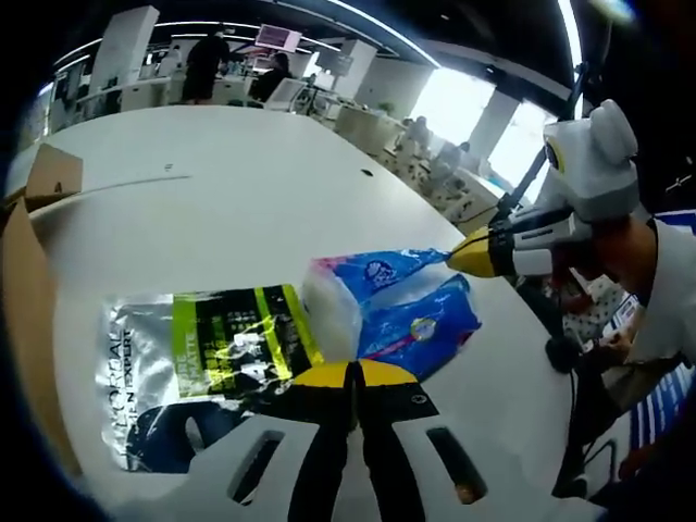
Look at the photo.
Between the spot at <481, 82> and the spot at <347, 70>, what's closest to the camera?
The spot at <347, 70>
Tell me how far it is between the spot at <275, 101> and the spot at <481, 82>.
4.01 meters
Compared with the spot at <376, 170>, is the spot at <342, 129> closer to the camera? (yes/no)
No
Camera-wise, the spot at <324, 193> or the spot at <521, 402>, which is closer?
The spot at <521, 402>
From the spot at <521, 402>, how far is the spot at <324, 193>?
0.37 meters
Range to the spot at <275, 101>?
1.90 meters
